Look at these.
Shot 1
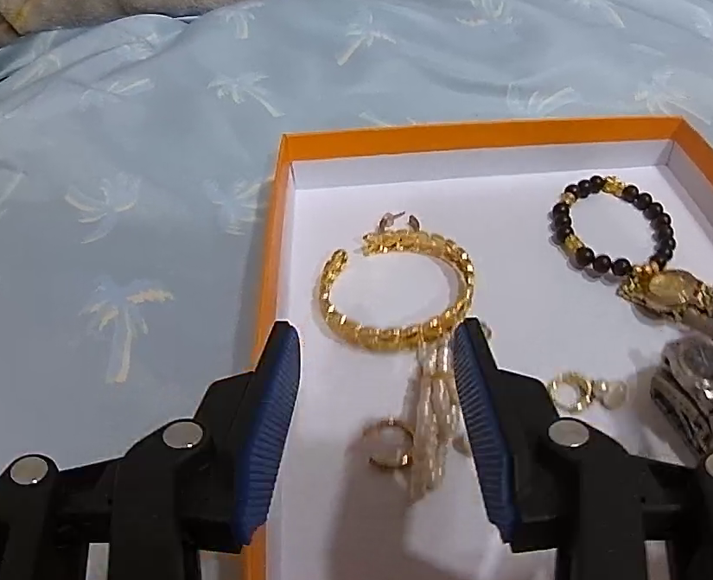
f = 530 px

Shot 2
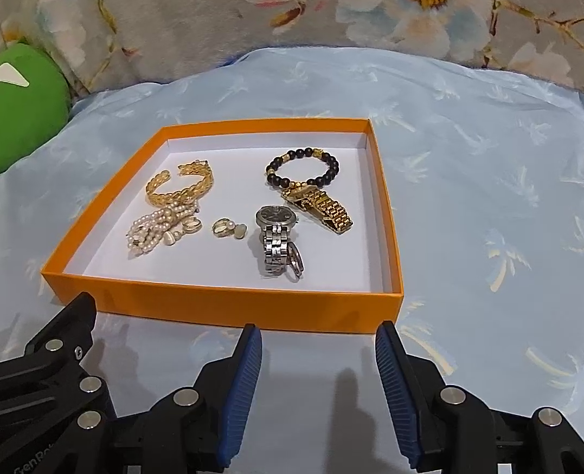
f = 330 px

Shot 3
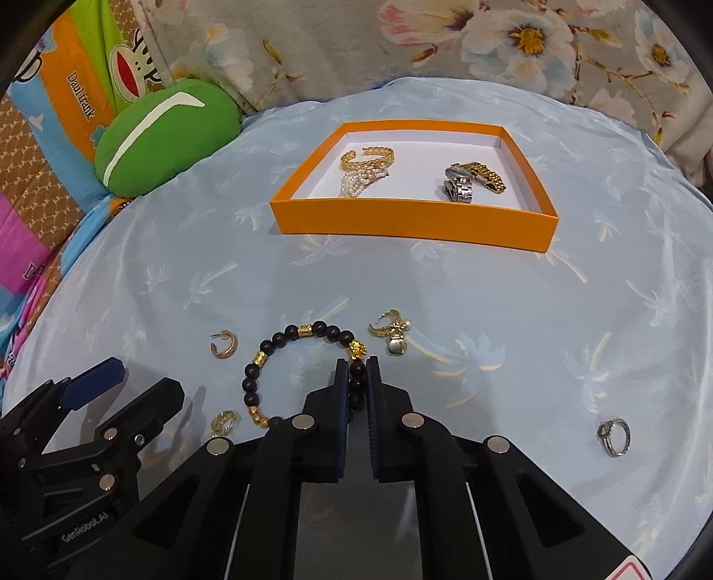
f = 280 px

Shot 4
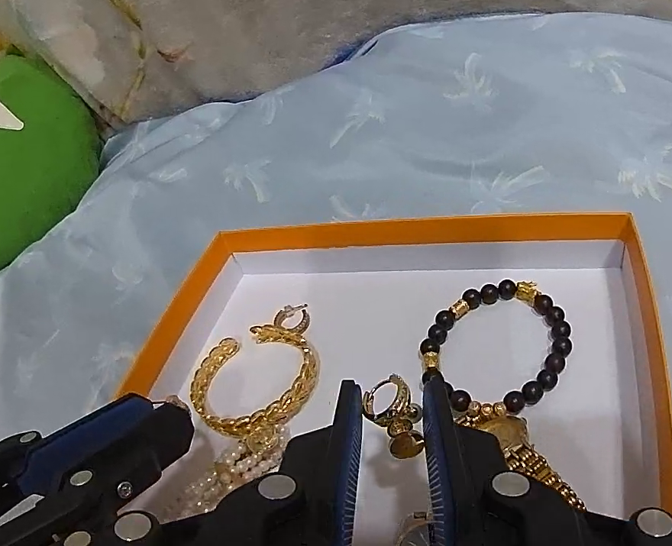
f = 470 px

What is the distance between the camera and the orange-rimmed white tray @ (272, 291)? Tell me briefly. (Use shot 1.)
About 0.181 metres from the camera.
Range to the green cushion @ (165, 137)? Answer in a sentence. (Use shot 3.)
It's 0.385 metres away.
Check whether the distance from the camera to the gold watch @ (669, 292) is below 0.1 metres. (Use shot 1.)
No
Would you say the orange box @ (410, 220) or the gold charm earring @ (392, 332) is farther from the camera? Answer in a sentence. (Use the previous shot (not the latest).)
The orange box sits farther back.
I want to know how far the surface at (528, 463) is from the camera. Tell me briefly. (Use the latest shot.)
Somewhere near 0.129 metres.
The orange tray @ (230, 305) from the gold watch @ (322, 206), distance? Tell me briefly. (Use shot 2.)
Just about 0.100 metres.
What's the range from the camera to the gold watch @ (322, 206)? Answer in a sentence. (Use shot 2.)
It's 0.225 metres away.
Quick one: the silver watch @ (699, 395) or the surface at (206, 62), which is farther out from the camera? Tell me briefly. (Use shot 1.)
The surface at (206, 62), I'd say.
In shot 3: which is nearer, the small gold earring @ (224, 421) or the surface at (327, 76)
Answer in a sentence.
The small gold earring @ (224, 421) is nearer.
